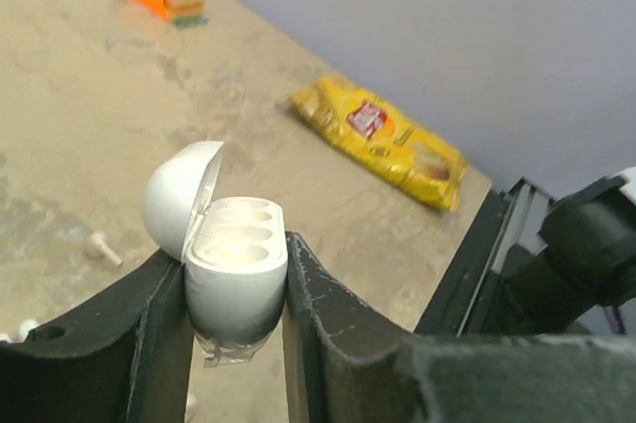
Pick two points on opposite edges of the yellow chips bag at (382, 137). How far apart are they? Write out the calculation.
Real span ≈ 22.5 cm
Opposite edges: (305, 88), (459, 187)
Span in the image = √((459 − 305)² + (187 − 88)²) = 183 px
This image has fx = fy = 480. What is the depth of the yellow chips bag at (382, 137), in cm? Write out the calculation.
Distance from the camera = focal length × real span / span in the image = 480 × 22.5 / 183 = 59.0 cm
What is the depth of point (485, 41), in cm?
68.3
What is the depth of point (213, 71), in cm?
61.5
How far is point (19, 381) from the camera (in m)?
0.042
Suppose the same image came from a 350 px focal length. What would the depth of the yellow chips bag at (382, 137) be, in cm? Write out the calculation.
Distance from the camera = focal length × real span / span in the image = 350 × 22.5 / 183 = 43.0 cm
